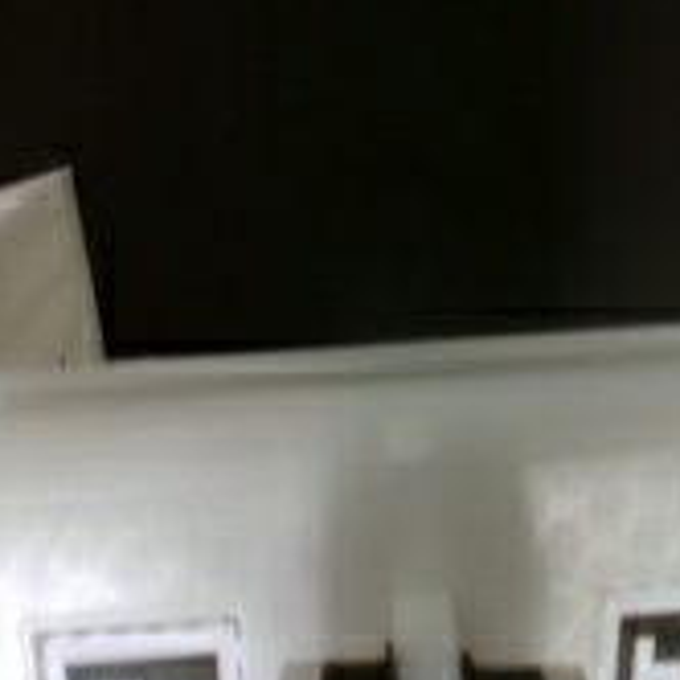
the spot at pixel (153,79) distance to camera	143 millimetres.
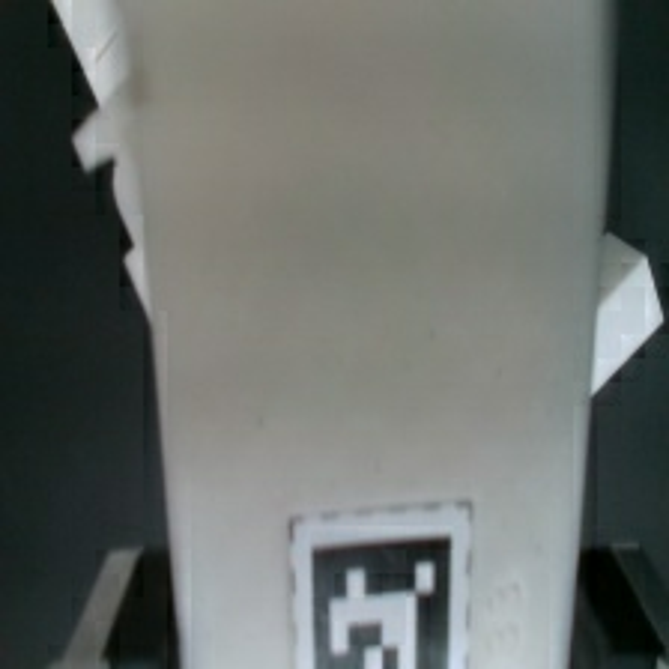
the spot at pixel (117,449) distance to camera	243 millimetres.
